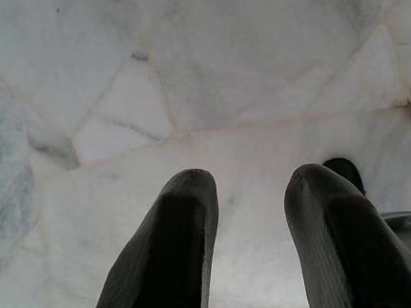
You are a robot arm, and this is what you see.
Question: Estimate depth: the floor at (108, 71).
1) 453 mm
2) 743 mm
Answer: 2

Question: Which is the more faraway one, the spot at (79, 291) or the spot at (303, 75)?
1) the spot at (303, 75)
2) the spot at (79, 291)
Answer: 2

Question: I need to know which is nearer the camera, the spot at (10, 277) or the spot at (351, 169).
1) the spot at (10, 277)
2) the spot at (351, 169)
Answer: 2

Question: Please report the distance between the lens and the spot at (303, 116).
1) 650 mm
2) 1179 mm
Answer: 1

